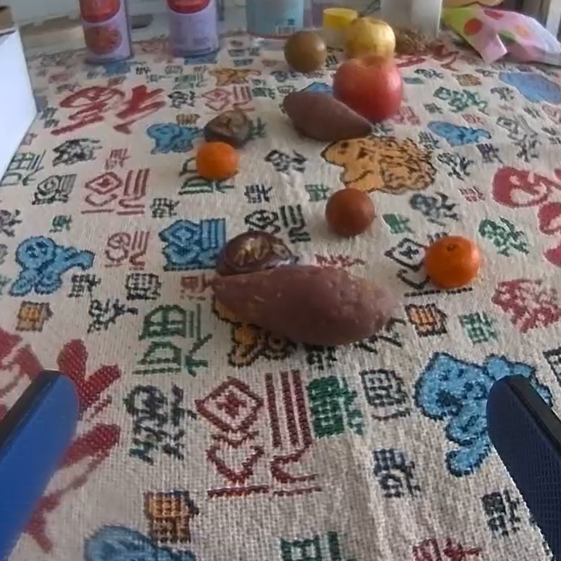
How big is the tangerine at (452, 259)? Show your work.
Actual span ≈ 3.2 cm
Edge pixels: (452, 235), (452, 289)
Span in the image = 289 - 235 = 54 px
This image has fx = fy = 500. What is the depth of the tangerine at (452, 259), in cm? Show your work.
Distance = focal length * actual span / span in the image = 500 * 3.2 / 54 = 29.6 cm
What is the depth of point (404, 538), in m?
0.172
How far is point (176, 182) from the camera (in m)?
0.373
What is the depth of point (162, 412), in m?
0.223
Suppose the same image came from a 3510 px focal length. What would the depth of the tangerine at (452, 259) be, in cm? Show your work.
Distance = focal length * actual span / span in the image = 3510 * 3.2 / 54 = 208.0 cm
